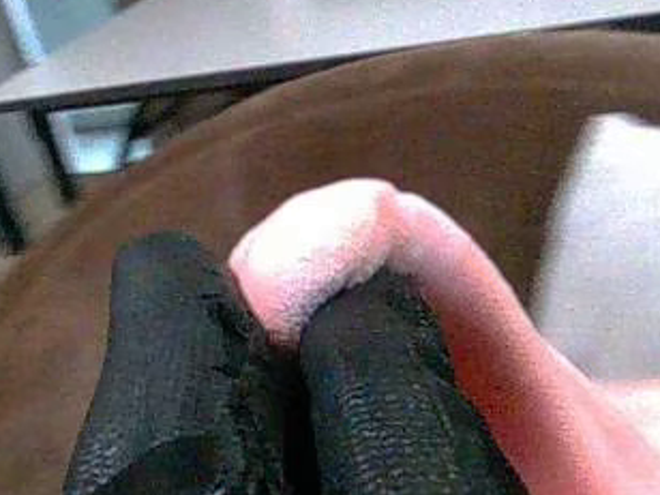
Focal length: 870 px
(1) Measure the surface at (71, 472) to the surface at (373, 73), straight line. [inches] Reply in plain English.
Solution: As the crow flies, the surface at (71, 472) to the surface at (373, 73) is 27.3 in.
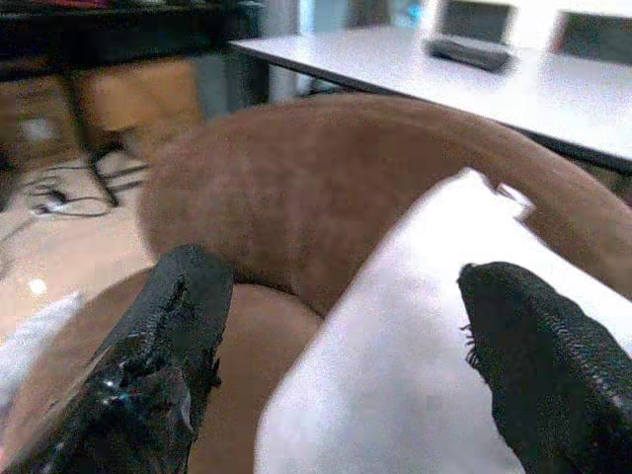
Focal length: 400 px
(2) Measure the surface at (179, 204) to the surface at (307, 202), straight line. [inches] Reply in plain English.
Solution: As the crow flies, the surface at (179, 204) to the surface at (307, 202) is 8.8 in.
